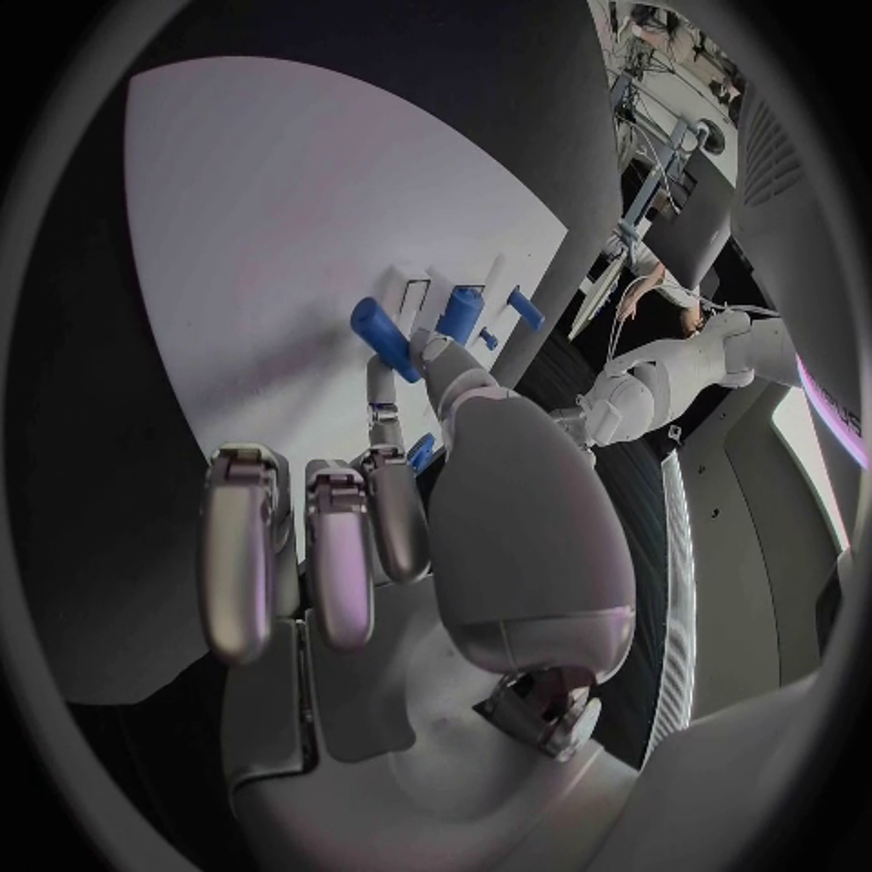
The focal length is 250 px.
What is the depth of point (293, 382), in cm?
12.2
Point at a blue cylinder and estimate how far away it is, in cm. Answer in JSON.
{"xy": [464, 307], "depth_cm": 15.0}
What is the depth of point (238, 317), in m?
0.077
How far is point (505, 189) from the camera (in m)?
0.136
